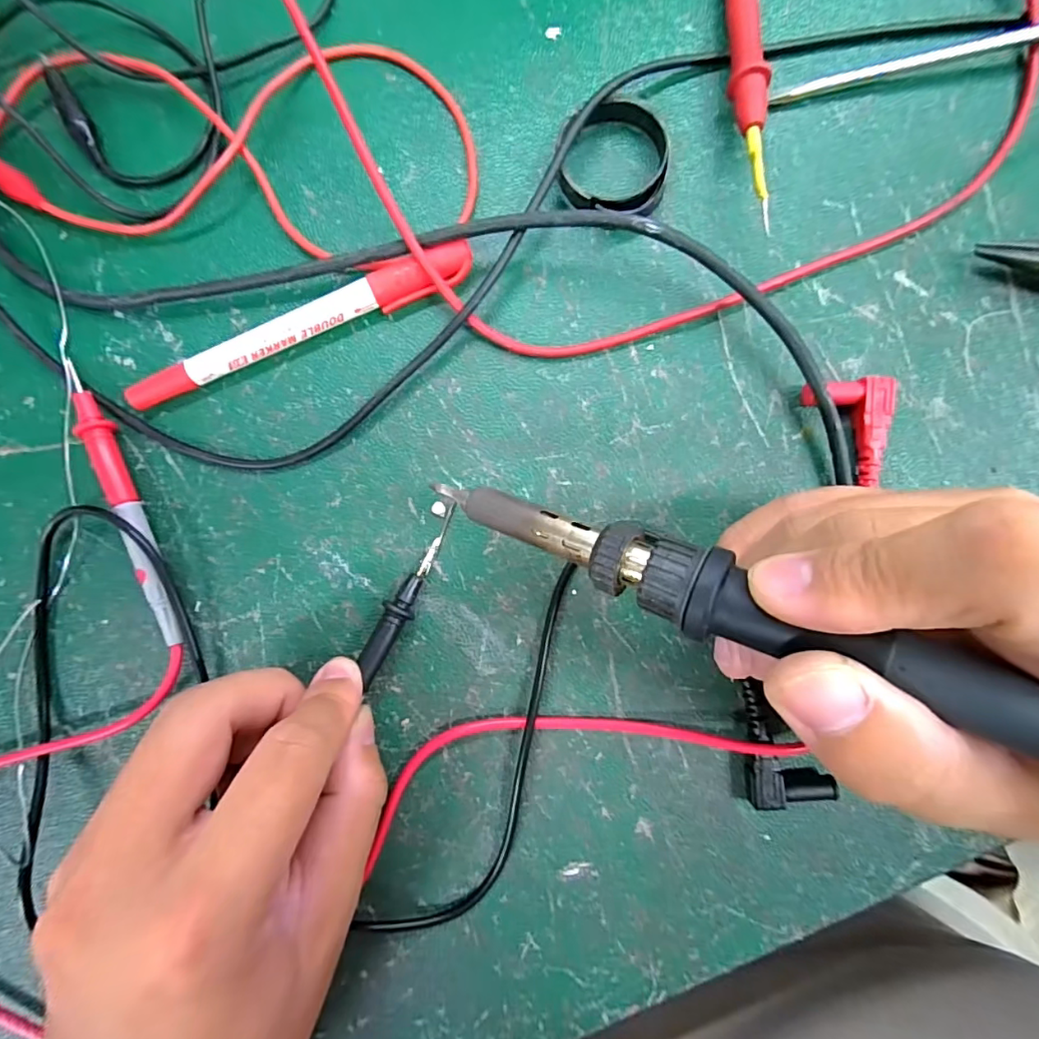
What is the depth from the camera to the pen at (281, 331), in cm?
19.6
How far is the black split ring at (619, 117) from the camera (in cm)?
19.7
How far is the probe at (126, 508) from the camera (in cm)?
19.6
